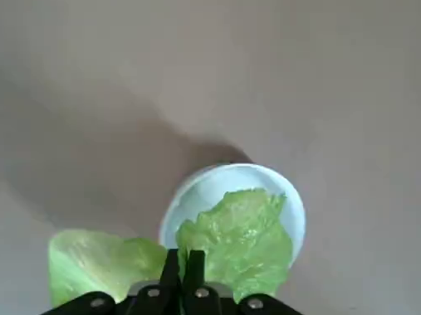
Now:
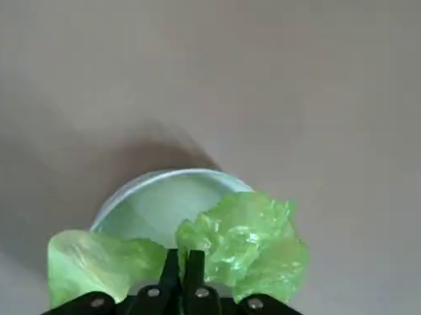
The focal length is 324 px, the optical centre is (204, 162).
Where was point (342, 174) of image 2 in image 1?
[368, 167]
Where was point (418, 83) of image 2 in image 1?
out of view
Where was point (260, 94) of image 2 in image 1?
[292, 105]
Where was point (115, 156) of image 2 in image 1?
[183, 155]
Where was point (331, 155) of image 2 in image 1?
[357, 151]
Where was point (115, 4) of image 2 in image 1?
[182, 50]
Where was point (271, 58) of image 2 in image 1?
[301, 76]
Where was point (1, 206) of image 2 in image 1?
[110, 190]
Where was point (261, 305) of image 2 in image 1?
on the gripper
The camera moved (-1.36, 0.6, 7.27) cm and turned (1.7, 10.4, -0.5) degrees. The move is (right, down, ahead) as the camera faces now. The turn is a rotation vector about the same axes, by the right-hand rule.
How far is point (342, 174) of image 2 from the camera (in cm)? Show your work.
Same point in image 1: (368, 167)
Lens distortion: small
Corrected for the turn = (368, 167) rotated by (-1.7, -10.4, 0.5) degrees = (300, 177)
Shift in x = 300 - 342 = -42 px
Pixels from centre = 300 - 204 = 96 px
Depth = (focal length * move right - pixels from centre * move ahead) / shift = (324 * (-1.36) - 96 * 7.27) / (-42) = (-440.64 - 697.92) / (-42) = -1138.56 / (-42) = 27.1 cm
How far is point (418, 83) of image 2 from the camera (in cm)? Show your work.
Same point in image 1: out of view, so can't triangulate
Depth: about 28.6 cm
